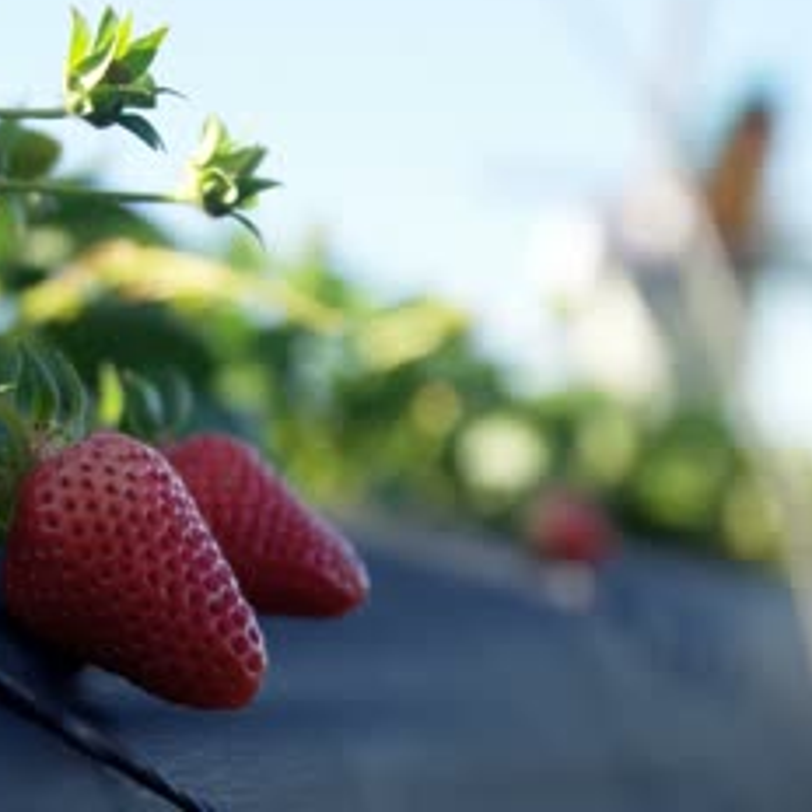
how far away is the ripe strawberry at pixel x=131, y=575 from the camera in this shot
It's about 40.8 cm away.

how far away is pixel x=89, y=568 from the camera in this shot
It's about 40.7 cm away.

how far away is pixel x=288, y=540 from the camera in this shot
It's about 47.2 cm away.

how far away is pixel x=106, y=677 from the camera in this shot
It's about 41.9 cm away.

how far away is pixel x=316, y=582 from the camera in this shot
It's about 47.8 cm away.

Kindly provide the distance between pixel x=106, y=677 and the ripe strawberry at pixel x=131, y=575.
Estimated: 1.9 cm.

